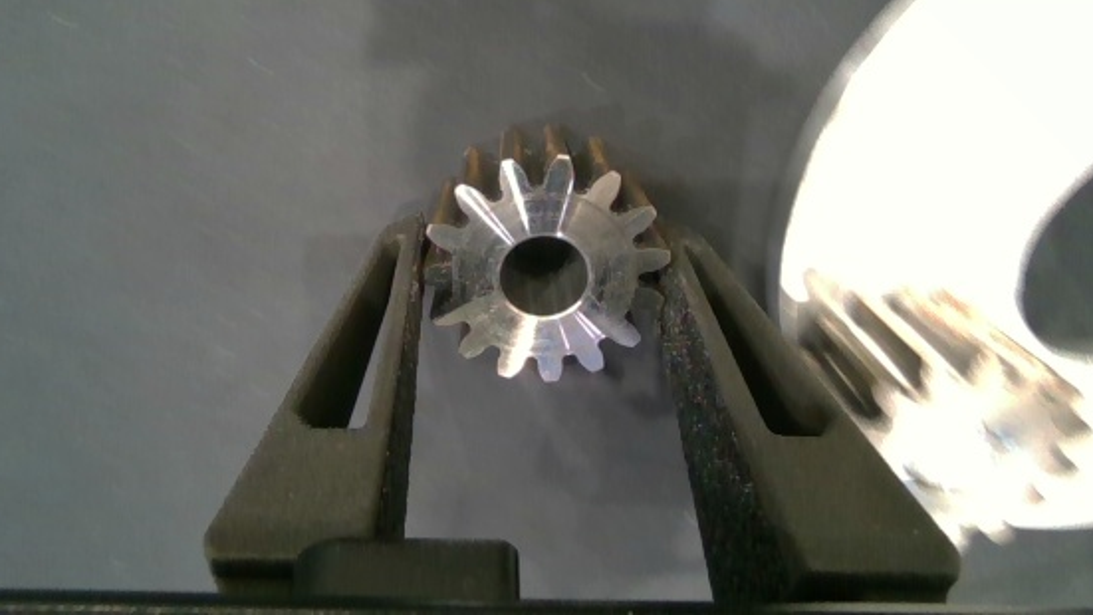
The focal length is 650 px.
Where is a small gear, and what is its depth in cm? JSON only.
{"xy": [572, 294], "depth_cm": 11.4}
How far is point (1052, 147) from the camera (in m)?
0.112
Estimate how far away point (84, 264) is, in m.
0.137
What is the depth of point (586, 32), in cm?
11.4
